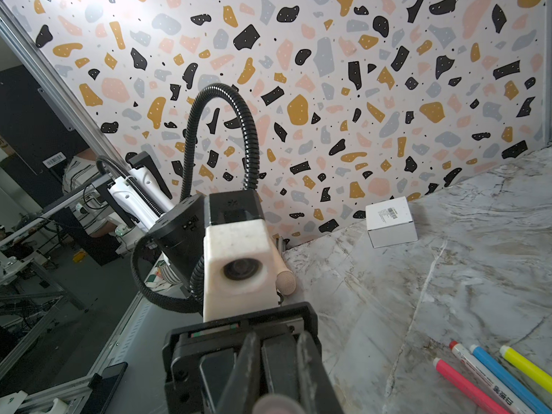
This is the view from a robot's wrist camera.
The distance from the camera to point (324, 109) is 60.4 cm.
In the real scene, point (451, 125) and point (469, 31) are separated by 18.2 cm, point to point.
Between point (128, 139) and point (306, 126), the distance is 45.9 cm.
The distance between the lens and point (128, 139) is 64.8 cm.
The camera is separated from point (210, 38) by 55.0 cm.
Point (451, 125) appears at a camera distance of 60.4 cm.
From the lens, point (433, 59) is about 54.5 cm away.
